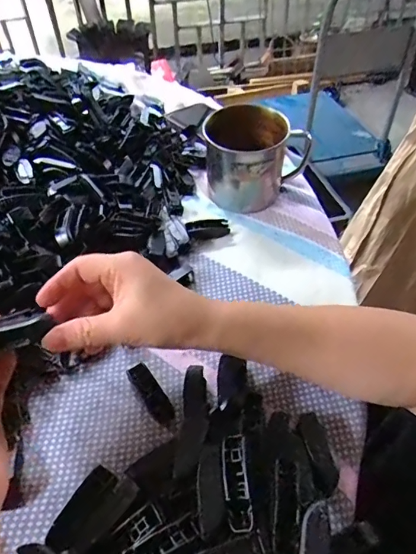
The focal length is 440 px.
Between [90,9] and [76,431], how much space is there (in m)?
2.565

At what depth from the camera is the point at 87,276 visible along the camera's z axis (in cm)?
31.4

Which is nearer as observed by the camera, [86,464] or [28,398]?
[86,464]

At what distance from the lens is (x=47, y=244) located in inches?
15.99

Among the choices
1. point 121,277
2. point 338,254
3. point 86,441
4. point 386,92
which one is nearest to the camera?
point 121,277

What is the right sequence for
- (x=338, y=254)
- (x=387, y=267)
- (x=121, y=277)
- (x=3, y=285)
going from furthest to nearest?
(x=387, y=267) → (x=338, y=254) → (x=3, y=285) → (x=121, y=277)

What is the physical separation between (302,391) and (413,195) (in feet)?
2.537

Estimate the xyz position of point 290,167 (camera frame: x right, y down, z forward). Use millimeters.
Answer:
(107, -142, 575)

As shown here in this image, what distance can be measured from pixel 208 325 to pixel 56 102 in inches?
16.37

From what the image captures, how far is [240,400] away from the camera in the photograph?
328 mm

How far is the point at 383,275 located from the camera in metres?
1.099

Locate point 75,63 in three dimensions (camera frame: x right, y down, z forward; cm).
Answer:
(-23.9, -38.5, 79.6)

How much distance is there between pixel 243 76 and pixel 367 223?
73.67 inches

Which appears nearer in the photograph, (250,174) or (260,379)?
(260,379)

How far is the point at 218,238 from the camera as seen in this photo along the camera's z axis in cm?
48.3

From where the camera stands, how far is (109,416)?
350mm

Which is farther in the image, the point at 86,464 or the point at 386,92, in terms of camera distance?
the point at 386,92

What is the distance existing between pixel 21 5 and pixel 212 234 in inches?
98.21

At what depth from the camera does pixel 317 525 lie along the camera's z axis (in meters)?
0.266

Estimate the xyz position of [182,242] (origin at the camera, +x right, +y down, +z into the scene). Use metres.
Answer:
(-0.027, -0.036, 0.467)

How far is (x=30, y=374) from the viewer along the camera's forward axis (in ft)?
1.225

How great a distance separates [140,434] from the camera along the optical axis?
34.0 cm

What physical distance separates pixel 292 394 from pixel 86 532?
0.587ft
